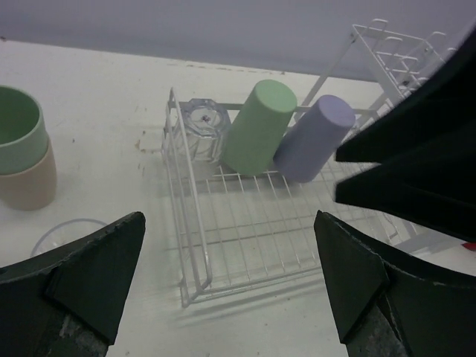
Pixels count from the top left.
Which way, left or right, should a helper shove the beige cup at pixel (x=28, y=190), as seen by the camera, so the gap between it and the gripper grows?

left

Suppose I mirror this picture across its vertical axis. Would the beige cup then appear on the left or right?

right

